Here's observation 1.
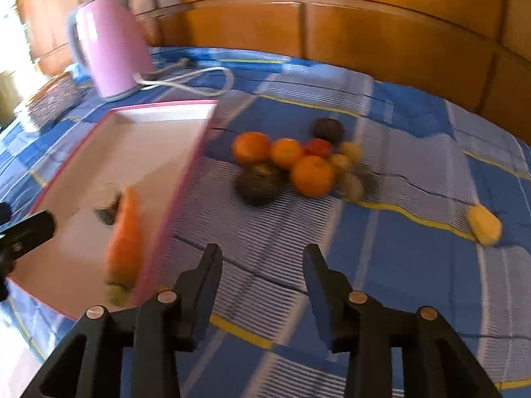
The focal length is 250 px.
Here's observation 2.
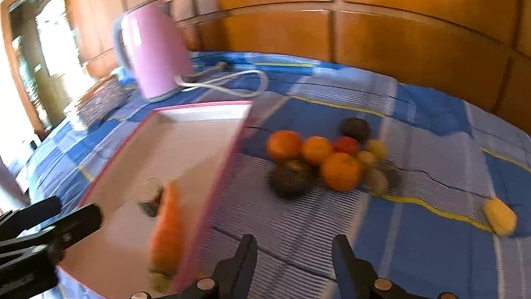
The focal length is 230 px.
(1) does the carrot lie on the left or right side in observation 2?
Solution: left
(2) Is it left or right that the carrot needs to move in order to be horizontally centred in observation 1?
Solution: right
